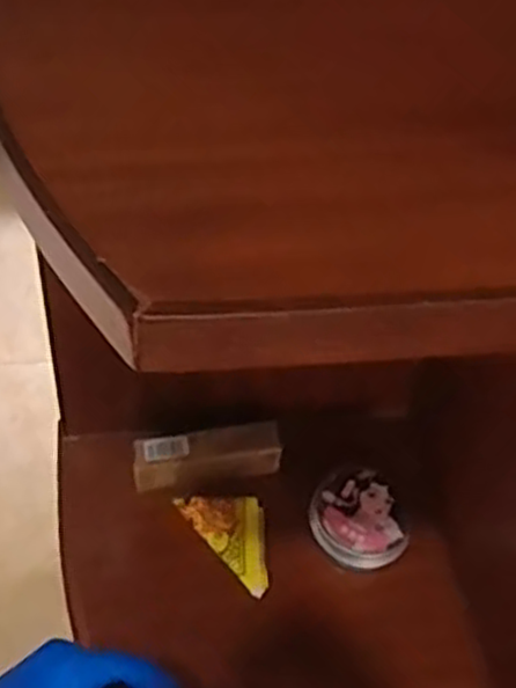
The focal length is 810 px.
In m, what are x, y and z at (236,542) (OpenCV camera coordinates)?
(-0.016, 0.136, 0.588)

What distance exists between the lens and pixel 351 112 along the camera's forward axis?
0.215 m

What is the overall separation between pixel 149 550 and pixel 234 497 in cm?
7.0

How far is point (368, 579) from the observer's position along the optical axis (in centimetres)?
58.6

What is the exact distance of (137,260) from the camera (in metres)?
0.174

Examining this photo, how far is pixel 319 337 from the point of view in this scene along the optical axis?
17.9 centimetres

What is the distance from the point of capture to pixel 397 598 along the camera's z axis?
57.7cm

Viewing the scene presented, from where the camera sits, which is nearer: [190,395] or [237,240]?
[237,240]

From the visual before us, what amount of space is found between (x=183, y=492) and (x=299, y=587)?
104 mm

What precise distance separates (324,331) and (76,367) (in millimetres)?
423

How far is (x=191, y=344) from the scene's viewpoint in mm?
173

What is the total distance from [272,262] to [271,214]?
1.4cm

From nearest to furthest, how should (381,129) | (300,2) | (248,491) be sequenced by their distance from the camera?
(381,129)
(300,2)
(248,491)

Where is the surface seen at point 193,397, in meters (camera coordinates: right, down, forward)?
(-0.049, 0.040, 0.630)

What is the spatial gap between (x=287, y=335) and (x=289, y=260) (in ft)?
0.054

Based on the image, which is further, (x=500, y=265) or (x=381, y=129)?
(x=381, y=129)

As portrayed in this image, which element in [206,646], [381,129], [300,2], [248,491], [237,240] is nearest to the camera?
[237,240]

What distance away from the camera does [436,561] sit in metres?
0.598

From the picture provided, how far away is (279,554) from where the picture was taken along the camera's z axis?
1.950 ft

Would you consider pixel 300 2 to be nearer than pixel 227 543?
Yes

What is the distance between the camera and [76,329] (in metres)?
0.556

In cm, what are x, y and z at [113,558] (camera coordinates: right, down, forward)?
(-10.2, 15.0, 59.3)

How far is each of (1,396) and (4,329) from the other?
0.164 m
